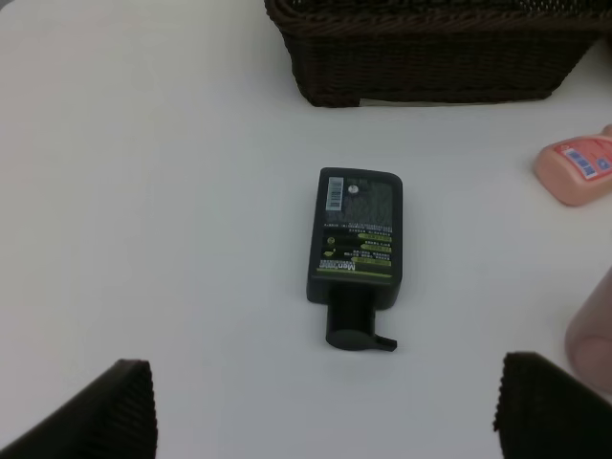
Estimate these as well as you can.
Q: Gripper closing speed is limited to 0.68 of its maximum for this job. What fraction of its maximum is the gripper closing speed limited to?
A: The gripper closing speed is limited to 0.68 of its maximum.
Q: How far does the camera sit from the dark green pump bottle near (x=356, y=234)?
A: 0.406 meters
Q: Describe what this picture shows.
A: A dark pump bottle lies on a white surface between two black gripper fingers, with a dark woven basket behind it and pink items at the right edge.
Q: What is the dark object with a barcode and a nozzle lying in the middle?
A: A pump bottle
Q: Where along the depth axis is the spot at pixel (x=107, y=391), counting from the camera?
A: 0.102 meters
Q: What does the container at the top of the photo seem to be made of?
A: Woven dark wicker
